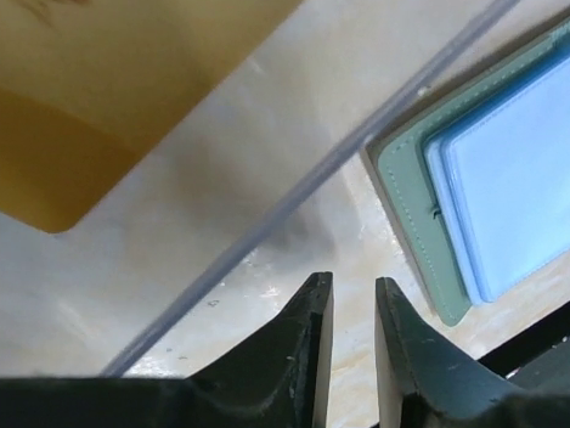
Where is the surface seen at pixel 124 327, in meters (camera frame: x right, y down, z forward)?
(-0.042, 0.031, 0.146)

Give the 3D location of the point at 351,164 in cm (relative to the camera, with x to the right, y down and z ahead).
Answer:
(1.8, -1.3, 14.1)

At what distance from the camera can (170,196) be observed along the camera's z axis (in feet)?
0.414

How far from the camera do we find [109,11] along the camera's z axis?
0.319 feet

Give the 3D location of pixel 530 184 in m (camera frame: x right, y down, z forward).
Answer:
(0.080, -0.010, 0.162)

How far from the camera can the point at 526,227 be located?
0.577 ft

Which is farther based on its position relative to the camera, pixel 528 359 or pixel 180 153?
pixel 528 359

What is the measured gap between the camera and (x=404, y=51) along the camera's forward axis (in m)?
0.125

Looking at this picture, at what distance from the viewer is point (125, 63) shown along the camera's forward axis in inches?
4.09

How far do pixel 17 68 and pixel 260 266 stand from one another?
78mm

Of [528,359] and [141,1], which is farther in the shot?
[528,359]

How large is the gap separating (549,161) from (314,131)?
82 mm

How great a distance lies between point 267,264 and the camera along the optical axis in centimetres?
15.2

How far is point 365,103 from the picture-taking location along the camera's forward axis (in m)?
0.130

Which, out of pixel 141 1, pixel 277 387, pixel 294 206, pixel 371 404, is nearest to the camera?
pixel 277 387

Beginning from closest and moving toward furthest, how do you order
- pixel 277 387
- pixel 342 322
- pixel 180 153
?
pixel 277 387 < pixel 180 153 < pixel 342 322

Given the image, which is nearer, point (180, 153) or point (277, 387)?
point (277, 387)

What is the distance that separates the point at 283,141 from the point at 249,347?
5.4cm

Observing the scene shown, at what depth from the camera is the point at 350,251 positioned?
0.162 meters

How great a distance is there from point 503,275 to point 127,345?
0.431 feet

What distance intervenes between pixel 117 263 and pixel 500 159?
108mm

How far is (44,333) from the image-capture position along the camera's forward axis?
137 millimetres

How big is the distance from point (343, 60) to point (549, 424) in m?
0.103
